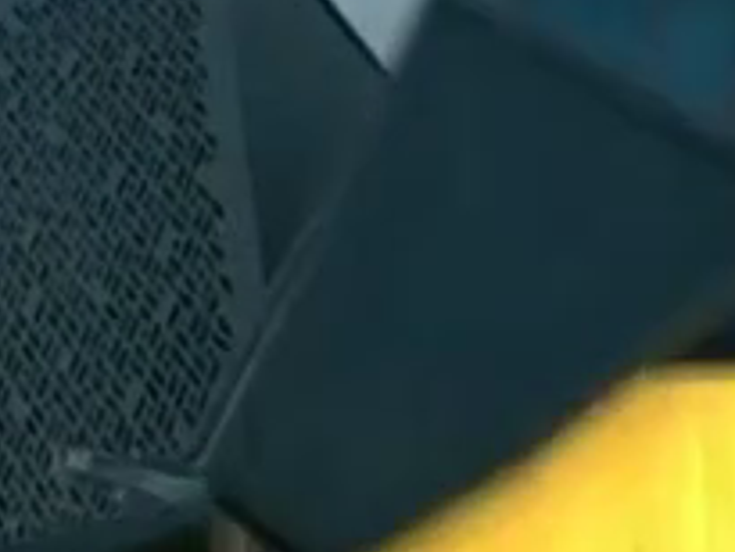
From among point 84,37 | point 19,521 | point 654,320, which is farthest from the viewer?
point 84,37

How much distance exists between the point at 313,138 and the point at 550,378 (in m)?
0.786

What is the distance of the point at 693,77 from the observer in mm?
80

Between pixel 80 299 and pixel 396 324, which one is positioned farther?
pixel 80 299

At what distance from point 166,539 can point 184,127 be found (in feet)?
2.333

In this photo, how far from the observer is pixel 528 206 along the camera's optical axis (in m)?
0.080

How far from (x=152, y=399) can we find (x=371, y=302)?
655mm

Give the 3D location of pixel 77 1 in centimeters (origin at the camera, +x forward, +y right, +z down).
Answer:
(87.5, -20.9, -19.8)

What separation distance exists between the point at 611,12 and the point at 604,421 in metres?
0.031

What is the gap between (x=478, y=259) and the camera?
0.081 m

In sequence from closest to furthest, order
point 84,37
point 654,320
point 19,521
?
point 654,320
point 19,521
point 84,37

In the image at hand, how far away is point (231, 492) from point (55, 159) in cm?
77.0

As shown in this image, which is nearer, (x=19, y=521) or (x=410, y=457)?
(x=410, y=457)

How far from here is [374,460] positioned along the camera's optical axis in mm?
81

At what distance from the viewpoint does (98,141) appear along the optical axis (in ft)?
2.669

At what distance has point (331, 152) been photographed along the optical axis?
0.873 meters

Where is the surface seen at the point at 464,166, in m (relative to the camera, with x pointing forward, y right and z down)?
(0.082, 0.007, -0.008)

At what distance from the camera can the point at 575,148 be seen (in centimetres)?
8.0

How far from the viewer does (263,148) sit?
781 millimetres

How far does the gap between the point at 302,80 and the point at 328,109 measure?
0.033 metres

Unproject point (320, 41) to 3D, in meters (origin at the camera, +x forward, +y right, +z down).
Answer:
(0.939, -0.035, -0.185)

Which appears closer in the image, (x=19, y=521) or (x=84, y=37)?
(x=19, y=521)

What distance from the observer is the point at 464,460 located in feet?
0.262
